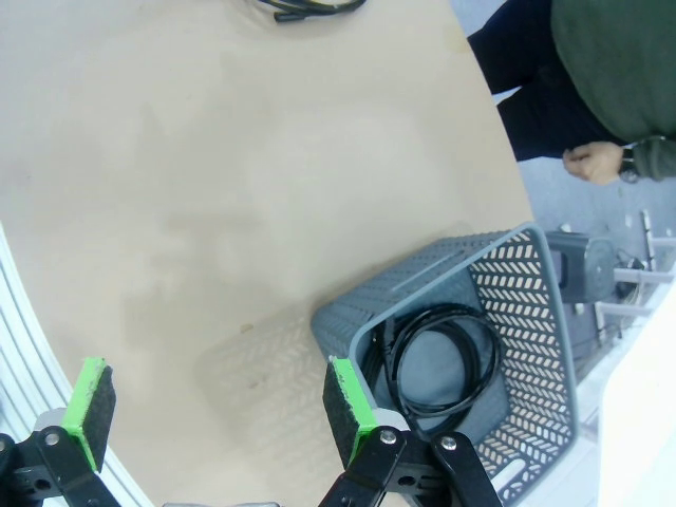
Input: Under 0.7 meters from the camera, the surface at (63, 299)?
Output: yes
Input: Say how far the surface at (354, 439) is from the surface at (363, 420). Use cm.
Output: 0.7 centimeters
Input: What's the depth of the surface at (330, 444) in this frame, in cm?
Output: 38.5 centimeters
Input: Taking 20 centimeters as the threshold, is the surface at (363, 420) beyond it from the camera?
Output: no
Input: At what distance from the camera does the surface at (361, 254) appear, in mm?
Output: 388 millimeters
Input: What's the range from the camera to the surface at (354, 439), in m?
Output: 0.098 meters
